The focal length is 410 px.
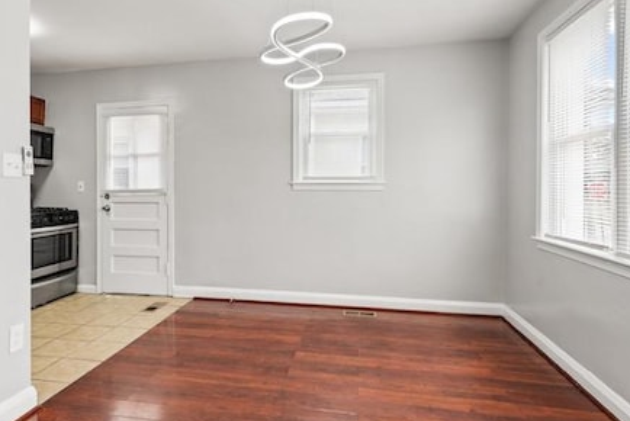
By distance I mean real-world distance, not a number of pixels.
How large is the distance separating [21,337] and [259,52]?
3.31 meters

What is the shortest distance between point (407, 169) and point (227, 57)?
7.31 feet

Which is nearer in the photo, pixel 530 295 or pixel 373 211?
pixel 530 295

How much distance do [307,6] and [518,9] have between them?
1.70m

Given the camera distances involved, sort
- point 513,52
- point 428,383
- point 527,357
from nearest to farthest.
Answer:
1. point 428,383
2. point 527,357
3. point 513,52

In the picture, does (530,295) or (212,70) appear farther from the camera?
(212,70)

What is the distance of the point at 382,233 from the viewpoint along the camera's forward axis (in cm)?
434

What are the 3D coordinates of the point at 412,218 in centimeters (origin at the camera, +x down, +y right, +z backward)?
(7, 95, -430)

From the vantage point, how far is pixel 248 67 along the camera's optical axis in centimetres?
435

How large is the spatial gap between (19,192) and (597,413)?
335 cm

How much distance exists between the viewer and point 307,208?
4.39 m

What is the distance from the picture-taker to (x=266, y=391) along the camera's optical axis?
2520mm

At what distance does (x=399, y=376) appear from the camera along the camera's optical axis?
283cm

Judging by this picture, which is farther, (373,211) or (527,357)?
(373,211)

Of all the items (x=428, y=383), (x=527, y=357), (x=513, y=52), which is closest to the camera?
(x=428, y=383)

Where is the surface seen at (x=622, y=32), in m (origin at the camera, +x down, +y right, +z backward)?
(-0.96, 1.63, -2.40)

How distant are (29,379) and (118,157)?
2.96m

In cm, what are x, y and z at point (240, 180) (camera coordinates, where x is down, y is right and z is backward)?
(-33, -83, -444)

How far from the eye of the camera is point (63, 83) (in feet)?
14.9

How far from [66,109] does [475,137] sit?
14.9 feet

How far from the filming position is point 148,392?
7.94 feet

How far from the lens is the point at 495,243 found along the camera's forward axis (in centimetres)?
427

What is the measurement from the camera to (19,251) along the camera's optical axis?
205cm
